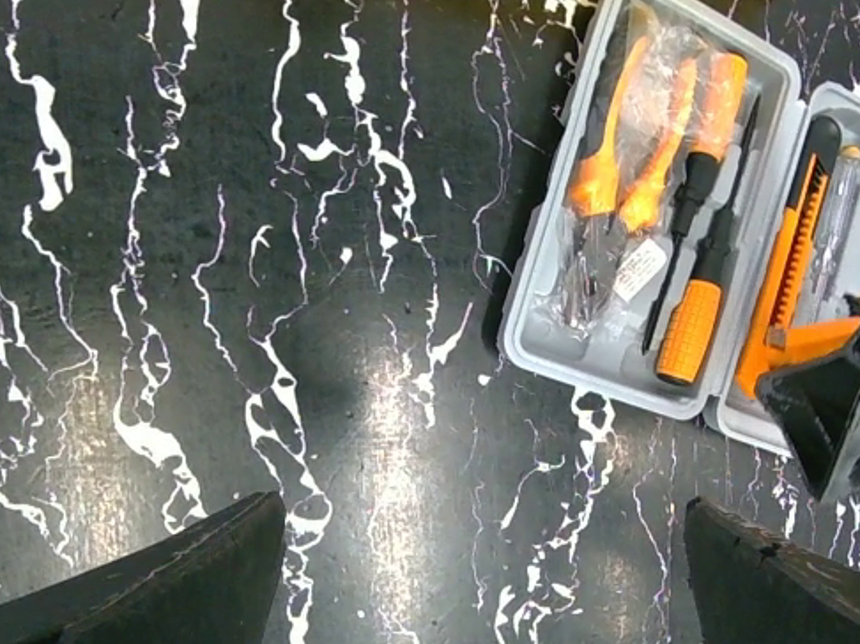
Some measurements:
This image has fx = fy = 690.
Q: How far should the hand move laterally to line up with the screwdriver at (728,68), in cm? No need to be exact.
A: Seen from the wrist camera, the screwdriver at (728,68) is offset from the fingertips by 12 cm right.
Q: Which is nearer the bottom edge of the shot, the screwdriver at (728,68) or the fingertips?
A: The fingertips are nearer the bottom of the shot than the screwdriver at (728,68).
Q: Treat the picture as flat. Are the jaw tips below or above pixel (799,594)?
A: The jaw tips appear above pixel (799,594) in the picture.
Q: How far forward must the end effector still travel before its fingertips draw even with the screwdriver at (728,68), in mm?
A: To be level with the screwdriver at (728,68), the gripper must still advance 280 mm.
